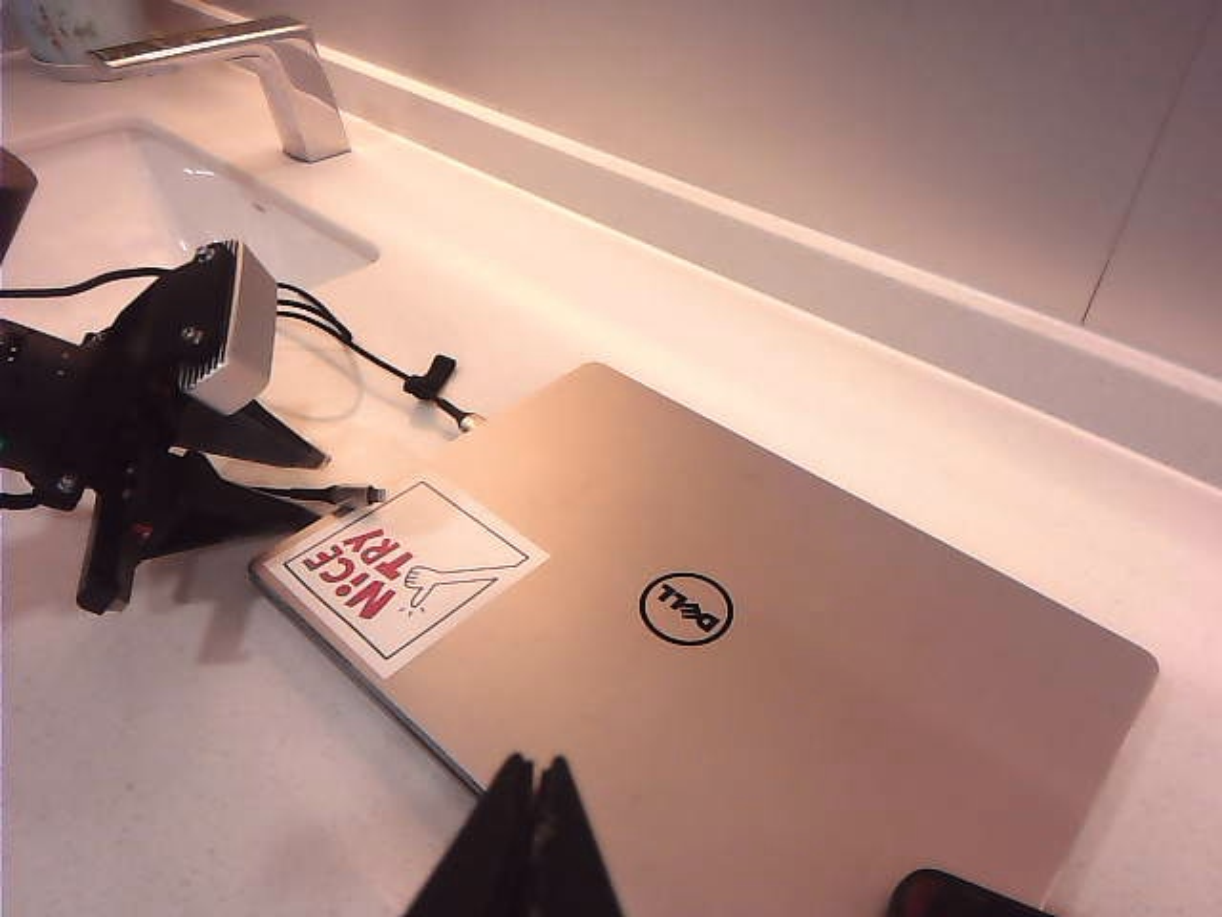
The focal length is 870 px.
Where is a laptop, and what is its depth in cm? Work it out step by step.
Pixel: (766, 669)
Edges: (370, 508), (1056, 870)
Apparent size = √((1056 - 370)² + (870 - 508)²) = 776 px
Real size ≈ 31.0 cm
Depth = focal length · real size / apparent size = 870 · 31.0 / 776 = 34.8 cm
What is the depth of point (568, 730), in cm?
32.3
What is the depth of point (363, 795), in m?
0.32
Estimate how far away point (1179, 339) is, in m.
0.46
